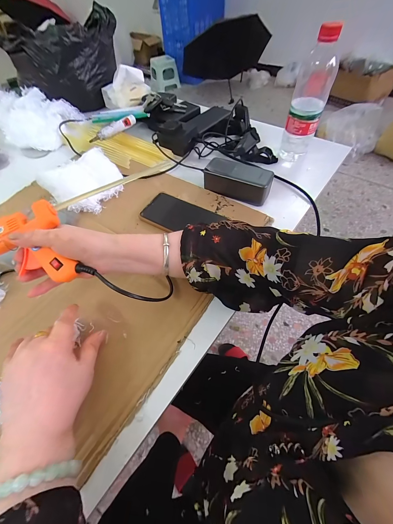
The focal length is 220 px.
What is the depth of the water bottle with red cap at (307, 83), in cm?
43.6
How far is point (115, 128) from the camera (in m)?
0.539
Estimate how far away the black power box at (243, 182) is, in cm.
43.7
